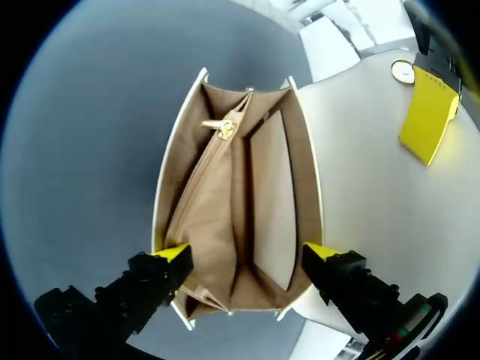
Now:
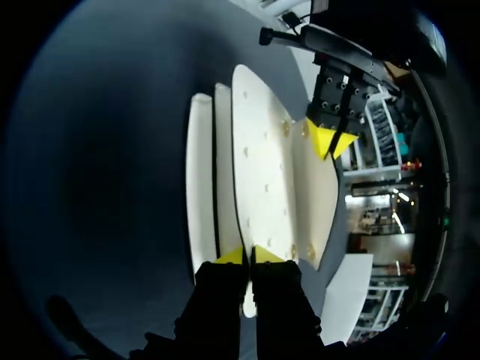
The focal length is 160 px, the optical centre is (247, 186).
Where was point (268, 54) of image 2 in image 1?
[266, 50]
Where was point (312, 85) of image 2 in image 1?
[321, 82]
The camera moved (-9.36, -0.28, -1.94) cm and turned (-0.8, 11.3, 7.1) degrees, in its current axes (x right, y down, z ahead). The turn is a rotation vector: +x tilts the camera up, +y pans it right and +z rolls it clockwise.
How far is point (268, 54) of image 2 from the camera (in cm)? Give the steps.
In image 1: (266, 50)
Lens distortion: too large to triangulate
Estimated depth ≈ 26.9 cm
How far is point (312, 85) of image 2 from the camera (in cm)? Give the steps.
In image 1: (321, 82)
Lens distortion: too large to triangulate
Estimated depth ≈ 36.9 cm
